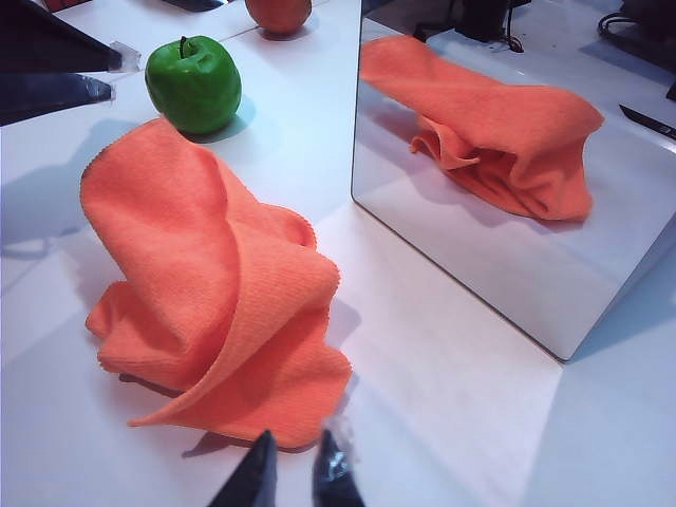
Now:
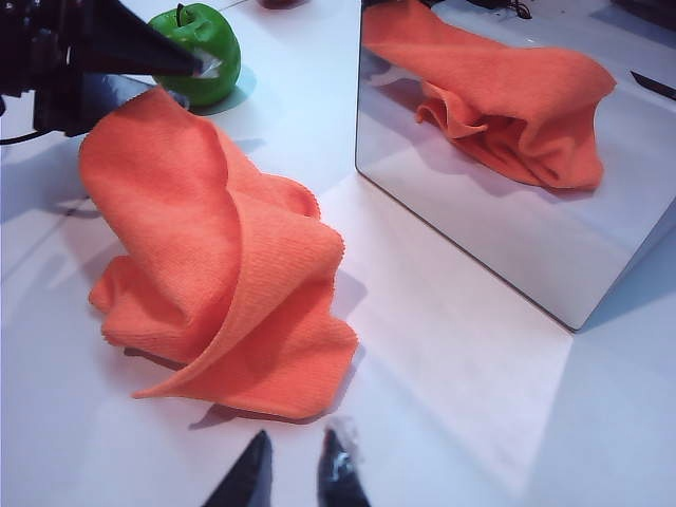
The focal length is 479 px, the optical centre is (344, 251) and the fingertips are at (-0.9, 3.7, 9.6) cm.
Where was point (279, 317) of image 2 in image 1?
[274, 346]
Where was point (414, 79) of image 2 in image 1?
[409, 112]
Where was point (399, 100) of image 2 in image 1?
[394, 132]
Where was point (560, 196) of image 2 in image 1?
[550, 228]
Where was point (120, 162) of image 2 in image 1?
[121, 190]
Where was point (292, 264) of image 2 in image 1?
[288, 294]
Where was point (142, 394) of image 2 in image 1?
[137, 422]
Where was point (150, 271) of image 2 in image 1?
[148, 299]
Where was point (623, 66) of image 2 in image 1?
[612, 99]
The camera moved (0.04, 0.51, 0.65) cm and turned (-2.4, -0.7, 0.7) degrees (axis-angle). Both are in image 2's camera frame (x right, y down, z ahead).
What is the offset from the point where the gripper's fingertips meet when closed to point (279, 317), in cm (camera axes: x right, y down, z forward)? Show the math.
Match in image 1: (274, 346)
Lens distortion: small
Corrected for the turn = (274, 346) rotated by (2.4, 0.7, -0.7) degrees = (281, 326)
Parallax in y = 326 - 317 = 9 px, too small to triangulate
Estimated depth ≈ 25.8 cm
Right of the camera = (x - centre x) · depth / focal length = (279 - 344) · 25.8 / 479 = -3.5 cm
Down from the camera = (y - centre y) · depth / focal length = (317 - 251) · 25.8 / 479 = 3.6 cm
Offset = (right, down, depth) - fingertips = (-3.5, 3.6, 25.8) - (-0.9, 3.7, 9.6) = (-2.6, -0.1, 16.2) cm
Would closing now pinch that exact spot? no
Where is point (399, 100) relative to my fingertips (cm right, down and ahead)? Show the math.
Match in image 1: (394, 132)
Lens distortion: small, but the shift is too small to rely on once the turn is undone
Estimated depth ≈ 30.4 cm
Right of the camera = (x - centre x) · depth / focal length = (399 - 344) · 30.4 / 479 = 3.5 cm
Down from the camera = (y - centre y) · depth / focal length = (100 - 251) · 30.4 / 479 = -9.6 cm
Offset = (right, down, depth) - fingertips = (3.5, -9.6, 30.4) - (-0.9, 3.7, 9.6) = (4.4, -13.3, 20.8) cm
Would closing now pinch that exact spot? no
